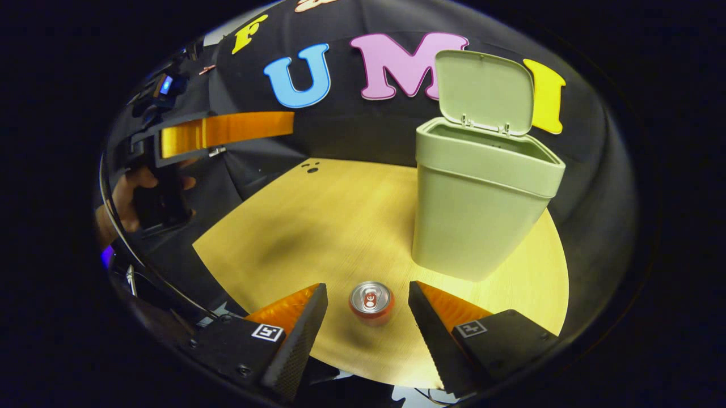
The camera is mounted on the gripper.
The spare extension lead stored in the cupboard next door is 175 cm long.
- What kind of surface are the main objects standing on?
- A light wood-coloured tabletop
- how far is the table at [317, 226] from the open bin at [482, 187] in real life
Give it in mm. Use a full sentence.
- A straight line from the open bin at [482, 187] to the table at [317, 226] would be 396 millimetres long.
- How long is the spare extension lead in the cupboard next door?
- The spare extension lead is 175 cm long.
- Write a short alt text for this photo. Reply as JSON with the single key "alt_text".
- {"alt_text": "Fisheye view from a gripper of a small can and an open pale green bin, with colourful letters on a dark backdrop behind them"}
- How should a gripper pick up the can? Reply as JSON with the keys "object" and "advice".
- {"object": "can", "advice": "Close the jaws gently around its sides, keep it upright, and avoid squeezing hard enough to dent it."}
